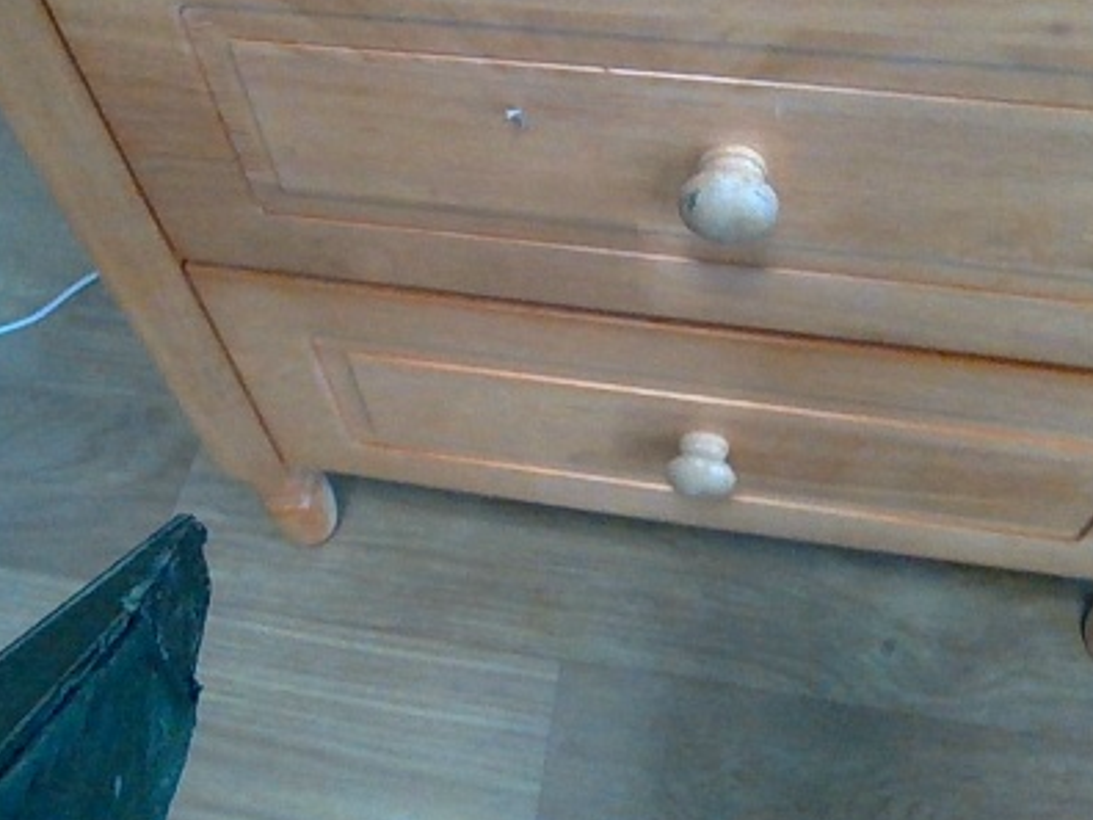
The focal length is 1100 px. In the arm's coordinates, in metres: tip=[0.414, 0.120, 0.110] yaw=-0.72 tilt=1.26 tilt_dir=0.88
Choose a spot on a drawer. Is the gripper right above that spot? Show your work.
Drawer: at (859, 448)
Going straight down, the gripper lands: below the picture
Gap right in the picture ≈ 0.081 m
Gap up in the picture ≈ 0.173 m
Picture right, in the arm's axes = (cos(yaw), sin(yaw)) = (cos(-0.72), sin(-0.72)) = (0.752, -0.659)
Picture up, in the arm's axes = (-sin(yaw), cos(yaw)) = (0.659, 0.752)
Move = gap right · picture right + gap up · picture up = 0.081 · (0.752, -0.659) + 0.173 · (0.659, 0.752) = (0.175, 0.077) m
New position = tip + move = (0.414, 0.120) + (0.175, 0.077) = (0.589, 0.197) m
Distance to move = √(0.175² + 0.077²) = 0.191 m
Lined up (within 0.02 m)? 0.191 ≥ 0.02, so no
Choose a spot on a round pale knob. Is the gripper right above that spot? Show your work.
Round pale knob: at (724, 200)
Going straight down, the gripper lands: below the picture
Gap right in the picture ≈ 0.027 m
Gap up in the picture ≈ 0.151 m
Picture right, in the arm's axes = (cos(yaw), sin(yaw)) = (cos(-0.72), sin(-0.72)) = (0.752, -0.659)
Picture up, in the arm's axes = (-sin(yaw), cos(yaw)) = (0.659, 0.752)
Move = gap right · picture right + gap up · picture up = 0.027 · (0.752, -0.659) + 0.151 · (0.659, 0.752) = (0.120, 0.096) m
New position = tip + move = (0.414, 0.120) + (0.120, 0.096) = (0.534, 0.216) m
Distance to move = √(0.120² + 0.096²) = 0.154 m
Lined up (within 0.02 m)? 0.154 ≥ 0.02, so no
